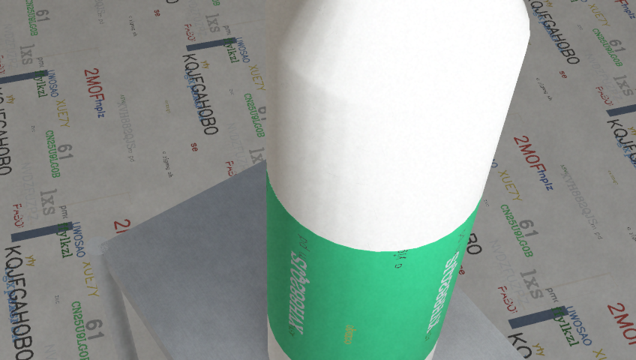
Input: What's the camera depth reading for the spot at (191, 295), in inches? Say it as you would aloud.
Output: Twenty inches
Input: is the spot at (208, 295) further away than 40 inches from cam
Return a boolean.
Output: False
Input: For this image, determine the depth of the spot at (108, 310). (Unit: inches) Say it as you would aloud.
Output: Twenty-two inches
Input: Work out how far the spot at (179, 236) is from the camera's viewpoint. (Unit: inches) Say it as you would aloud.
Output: Twenty-one inches
